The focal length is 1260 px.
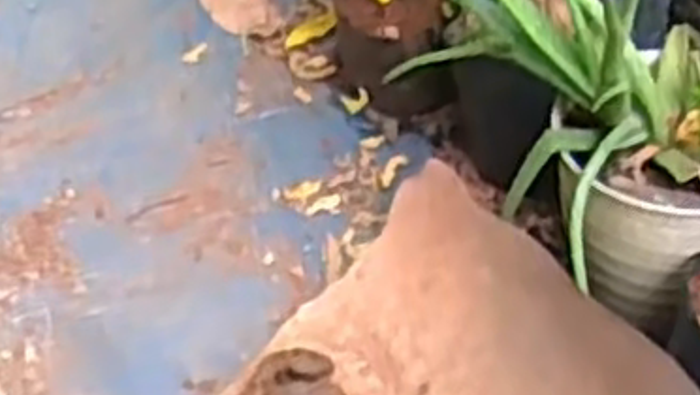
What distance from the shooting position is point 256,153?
113.2 centimetres

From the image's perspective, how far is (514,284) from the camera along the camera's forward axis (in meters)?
0.88

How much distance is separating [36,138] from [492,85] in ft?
1.35

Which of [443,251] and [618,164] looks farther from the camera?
[443,251]

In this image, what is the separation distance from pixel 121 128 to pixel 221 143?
95 mm

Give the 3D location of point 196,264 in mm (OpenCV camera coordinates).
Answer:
(-126, 55, 1057)

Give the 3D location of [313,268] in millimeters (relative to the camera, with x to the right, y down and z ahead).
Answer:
(-30, 58, 1051)

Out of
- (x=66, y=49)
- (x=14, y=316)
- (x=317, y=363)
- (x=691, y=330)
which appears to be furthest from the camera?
(x=66, y=49)

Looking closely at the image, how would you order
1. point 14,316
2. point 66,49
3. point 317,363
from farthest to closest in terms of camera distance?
point 66,49
point 14,316
point 317,363

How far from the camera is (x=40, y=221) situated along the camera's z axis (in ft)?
3.64

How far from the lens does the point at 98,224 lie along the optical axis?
1.09m

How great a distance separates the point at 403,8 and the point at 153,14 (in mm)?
290

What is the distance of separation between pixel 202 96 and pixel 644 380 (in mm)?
556

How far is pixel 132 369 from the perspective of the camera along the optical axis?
991 millimetres

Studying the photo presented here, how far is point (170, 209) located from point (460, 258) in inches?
11.43

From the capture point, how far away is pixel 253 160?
1.12 metres

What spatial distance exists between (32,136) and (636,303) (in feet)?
1.91

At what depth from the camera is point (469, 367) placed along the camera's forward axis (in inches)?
36.25

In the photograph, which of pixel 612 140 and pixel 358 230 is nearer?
pixel 612 140

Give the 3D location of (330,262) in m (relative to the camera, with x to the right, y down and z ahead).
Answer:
(-0.016, 0.054, 1.049)

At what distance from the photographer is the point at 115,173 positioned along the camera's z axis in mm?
1130

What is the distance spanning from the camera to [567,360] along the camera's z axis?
33.13 inches

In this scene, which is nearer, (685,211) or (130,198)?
(685,211)
